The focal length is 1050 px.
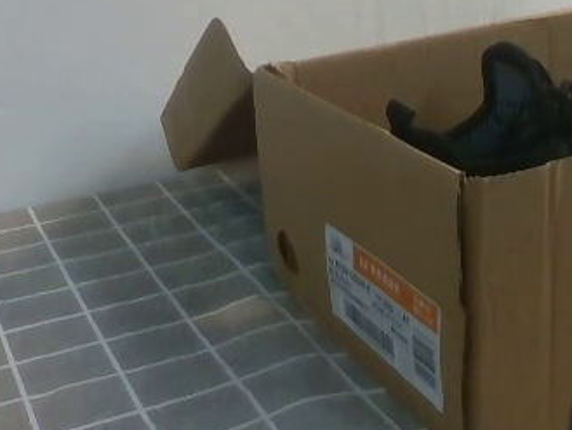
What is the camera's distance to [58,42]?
28.41 inches

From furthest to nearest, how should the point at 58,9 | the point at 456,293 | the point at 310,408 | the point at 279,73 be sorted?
the point at 58,9
the point at 279,73
the point at 310,408
the point at 456,293

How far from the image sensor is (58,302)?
0.606 m

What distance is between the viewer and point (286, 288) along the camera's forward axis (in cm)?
59.8

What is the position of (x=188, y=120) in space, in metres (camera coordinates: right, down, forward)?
(-0.065, -0.063, 0.705)

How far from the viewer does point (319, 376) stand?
506mm

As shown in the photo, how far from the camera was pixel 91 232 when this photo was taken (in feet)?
2.304

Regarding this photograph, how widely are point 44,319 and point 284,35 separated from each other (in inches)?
12.30

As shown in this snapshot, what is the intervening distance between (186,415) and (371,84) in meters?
0.212

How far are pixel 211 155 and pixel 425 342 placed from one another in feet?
1.024

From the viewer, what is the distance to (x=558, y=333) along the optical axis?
41.6cm

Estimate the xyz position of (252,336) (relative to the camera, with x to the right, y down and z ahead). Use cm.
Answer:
(-1.7, 6.4, 54.8)

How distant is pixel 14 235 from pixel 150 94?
0.144 metres

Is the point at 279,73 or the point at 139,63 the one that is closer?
the point at 279,73

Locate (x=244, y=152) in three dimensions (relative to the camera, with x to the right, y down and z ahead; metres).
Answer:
(-0.028, -0.042, 0.708)

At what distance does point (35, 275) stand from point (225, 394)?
19.5 centimetres

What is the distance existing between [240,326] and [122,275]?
0.350ft

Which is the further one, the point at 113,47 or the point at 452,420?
the point at 113,47

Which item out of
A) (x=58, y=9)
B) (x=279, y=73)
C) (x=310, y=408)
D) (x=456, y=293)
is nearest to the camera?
(x=456, y=293)

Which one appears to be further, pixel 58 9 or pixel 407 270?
pixel 58 9

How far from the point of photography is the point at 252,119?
2.147 feet

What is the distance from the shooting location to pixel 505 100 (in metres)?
0.551

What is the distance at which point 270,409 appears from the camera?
483mm
